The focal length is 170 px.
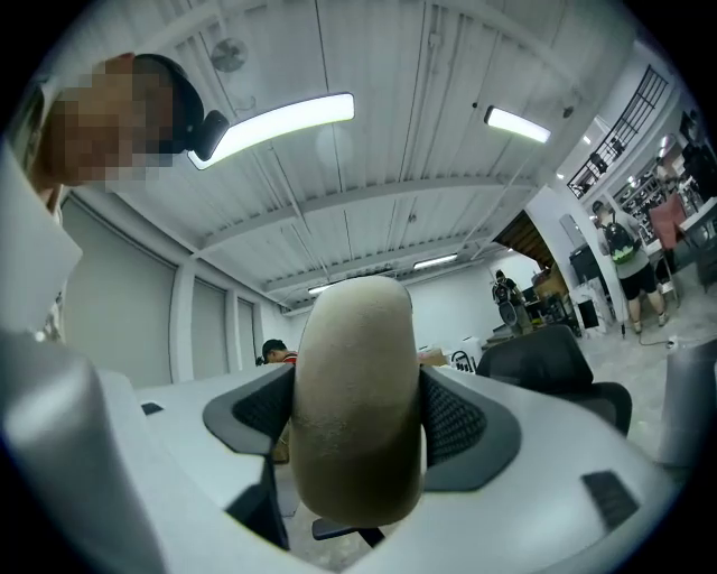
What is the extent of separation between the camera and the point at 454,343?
4.302 m

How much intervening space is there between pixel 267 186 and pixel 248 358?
296.3 centimetres

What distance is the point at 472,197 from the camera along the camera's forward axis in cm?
250.2

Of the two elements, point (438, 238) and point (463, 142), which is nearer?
point (463, 142)

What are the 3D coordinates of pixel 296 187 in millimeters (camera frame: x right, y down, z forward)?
(-706, -1070, 1674)

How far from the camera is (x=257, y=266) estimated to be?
2789 millimetres

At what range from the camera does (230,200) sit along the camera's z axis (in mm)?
1492

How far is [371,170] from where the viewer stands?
1.733m

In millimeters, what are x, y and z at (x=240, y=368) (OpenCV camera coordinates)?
(-1865, 1320, 2159)

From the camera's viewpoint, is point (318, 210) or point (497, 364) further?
point (318, 210)

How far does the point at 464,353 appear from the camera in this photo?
1677 millimetres

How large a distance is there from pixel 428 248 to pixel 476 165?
1.989m

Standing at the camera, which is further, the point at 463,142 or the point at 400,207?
the point at 400,207

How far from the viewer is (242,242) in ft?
7.023

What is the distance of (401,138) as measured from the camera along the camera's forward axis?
1402mm

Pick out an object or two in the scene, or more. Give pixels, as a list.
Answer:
- case [359,399]

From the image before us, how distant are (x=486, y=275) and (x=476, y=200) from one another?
333.5cm

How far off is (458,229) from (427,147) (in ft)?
8.062
